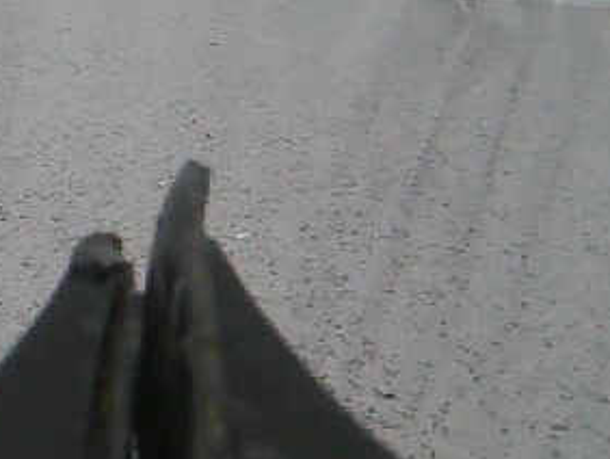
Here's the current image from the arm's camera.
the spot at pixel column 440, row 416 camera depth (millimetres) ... 310
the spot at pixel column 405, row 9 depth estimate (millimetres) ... 764
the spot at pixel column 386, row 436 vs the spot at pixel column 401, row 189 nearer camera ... spot at pixel column 386, row 436
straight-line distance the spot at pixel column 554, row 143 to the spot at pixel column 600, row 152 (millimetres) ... 21
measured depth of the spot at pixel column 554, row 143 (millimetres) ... 536
